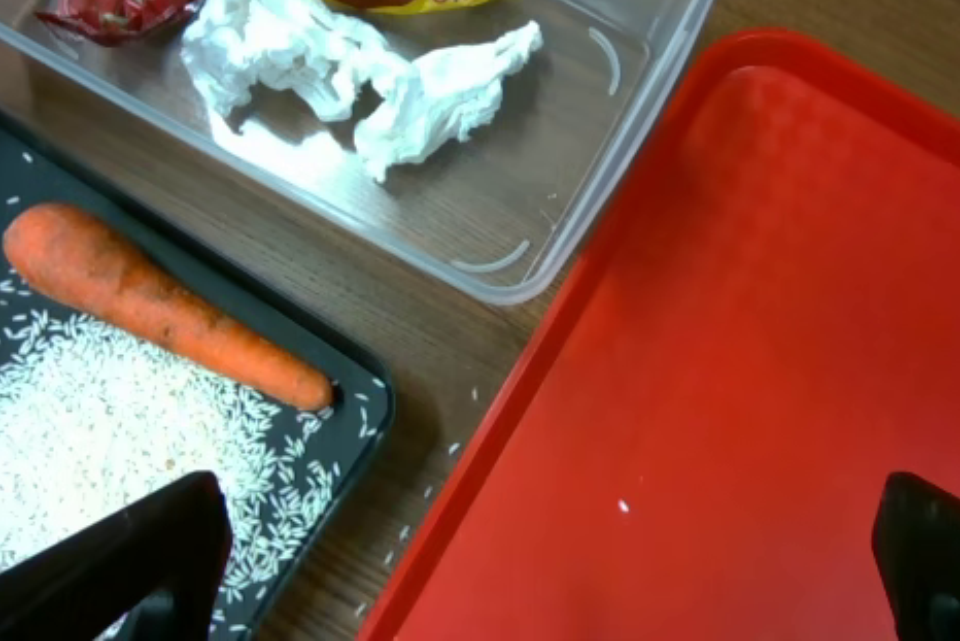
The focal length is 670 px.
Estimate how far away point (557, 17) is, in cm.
35.2
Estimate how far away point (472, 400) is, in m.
0.311
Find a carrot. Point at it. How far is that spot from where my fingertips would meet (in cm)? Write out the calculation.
Where the fingertips would meet: at (550, 509), depth ≈ 9.5 cm
Carrot: at (73, 258), depth ≈ 27.5 cm
Forward = object depth - fingertip depth = 27.5 - 9.5 = 18.0 cm
Right of the fingertips ≈ -20.0 cm
Down from the fingertips ≈ -3.9 cm
Total distance = √(forward² + right² + down²) = √(18.0² + (-20.0)² + (-3.9)²) = 27.2 cm
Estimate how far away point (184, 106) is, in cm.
32.8
